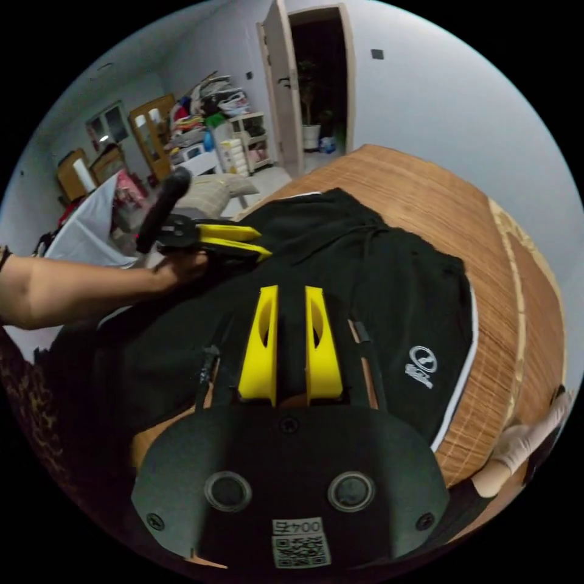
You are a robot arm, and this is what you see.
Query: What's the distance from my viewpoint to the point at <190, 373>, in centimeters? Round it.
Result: 25
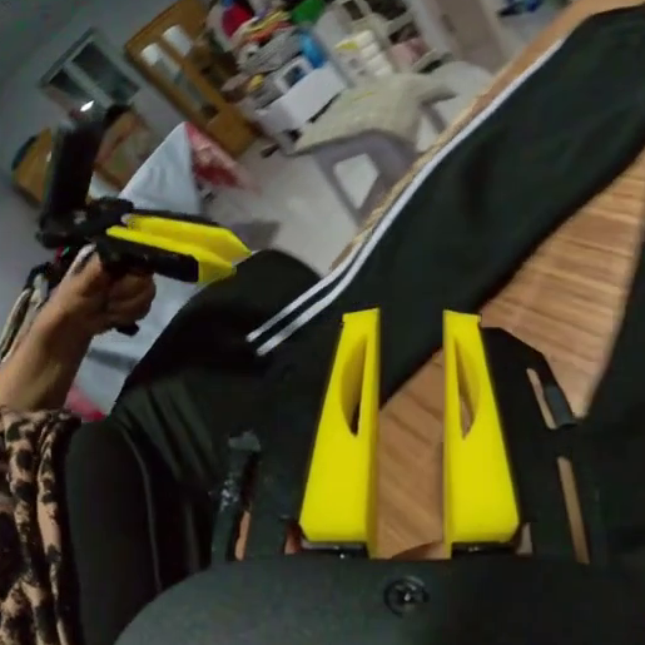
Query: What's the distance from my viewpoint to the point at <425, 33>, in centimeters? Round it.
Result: 236
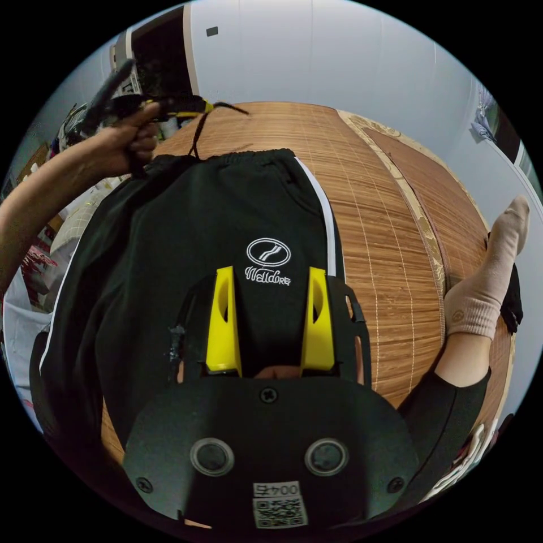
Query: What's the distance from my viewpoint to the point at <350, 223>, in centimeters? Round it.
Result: 25
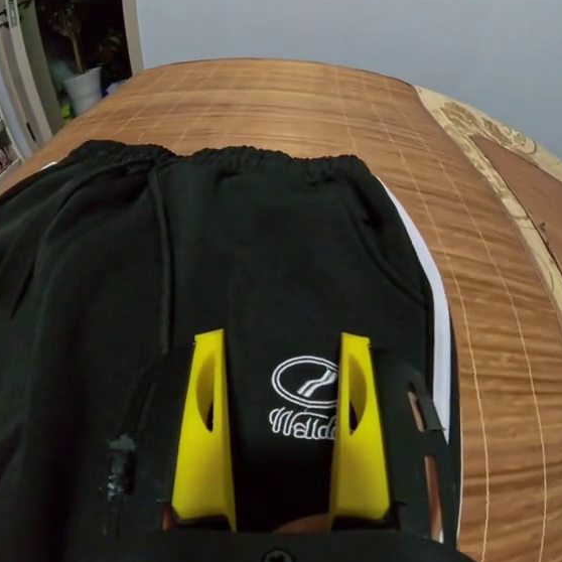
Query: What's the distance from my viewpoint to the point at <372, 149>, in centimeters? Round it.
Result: 43
